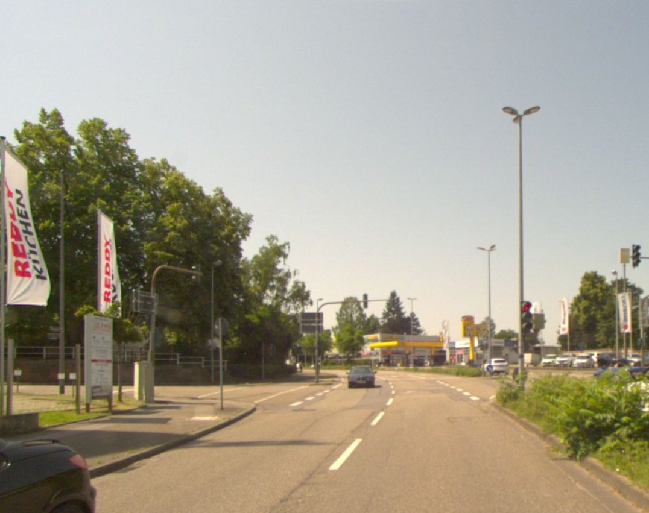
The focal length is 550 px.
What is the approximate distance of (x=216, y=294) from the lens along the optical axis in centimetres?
5101

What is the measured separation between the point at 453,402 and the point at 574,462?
44.5 ft

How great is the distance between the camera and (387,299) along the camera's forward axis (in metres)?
43.5

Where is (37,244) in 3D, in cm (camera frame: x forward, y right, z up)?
(1770, -766, 12)

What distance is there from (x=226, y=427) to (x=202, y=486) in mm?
7054

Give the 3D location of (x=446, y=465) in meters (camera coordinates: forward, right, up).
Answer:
(8.02, 1.90, -3.22)

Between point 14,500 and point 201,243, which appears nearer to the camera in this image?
point 14,500

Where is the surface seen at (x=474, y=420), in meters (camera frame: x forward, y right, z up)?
(13.71, 3.97, -4.27)

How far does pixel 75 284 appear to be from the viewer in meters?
47.0

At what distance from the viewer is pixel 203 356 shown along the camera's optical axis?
170 feet

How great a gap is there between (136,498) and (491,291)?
37654mm

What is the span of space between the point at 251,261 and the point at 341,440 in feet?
165

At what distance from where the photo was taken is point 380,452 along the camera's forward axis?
961 cm

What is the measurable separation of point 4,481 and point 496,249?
1648 inches

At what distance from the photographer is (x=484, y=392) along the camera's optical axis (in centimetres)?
2429

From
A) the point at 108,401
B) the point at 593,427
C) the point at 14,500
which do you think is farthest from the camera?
the point at 108,401

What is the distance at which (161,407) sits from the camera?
20558 mm

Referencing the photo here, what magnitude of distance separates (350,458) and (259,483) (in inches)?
82.9

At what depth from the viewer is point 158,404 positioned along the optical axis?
22.0m

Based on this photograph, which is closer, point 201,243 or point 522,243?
point 522,243

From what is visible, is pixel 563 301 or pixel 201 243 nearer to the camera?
pixel 201 243

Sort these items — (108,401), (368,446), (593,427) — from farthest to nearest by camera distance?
(108,401) → (368,446) → (593,427)

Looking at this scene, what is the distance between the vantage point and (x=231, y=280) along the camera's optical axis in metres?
52.9
